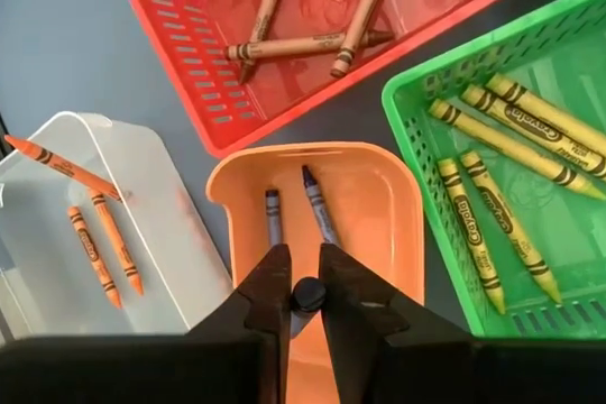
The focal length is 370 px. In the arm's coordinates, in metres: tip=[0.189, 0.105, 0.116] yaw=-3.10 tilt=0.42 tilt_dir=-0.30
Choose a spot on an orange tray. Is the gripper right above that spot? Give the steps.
Orange tray: at (386, 226)
Going straight down, the gripper lands at: (365, 192)
Error right in the picture ~ 0.013 m
Error up in the picture ~ -0.019 m
Picture right, in the arm's axes = (cos(yaw), sin(yaw)) = (cos(-3.10), sin(-3.10)) = (-0.999, -0.042)
Picture up, in the arm's axes = (-sin(yaw), cos(yaw)) = (0.042, -0.999)
Move = error right * picture right + error up * picture up = 0.013 * (-0.999, -0.042) + (-0.019) * (0.042, -0.999) = (-0.014, 0.018) m
New position = tip + move = (0.189, 0.105) + (-0.014, 0.018) = (0.175, 0.123) m
Length of the move = sqrt((-0.014)**2 + 0.018**2) = 0.023 m
Lined up (within 0.02 m)? 0.023 >= 0.02, so no
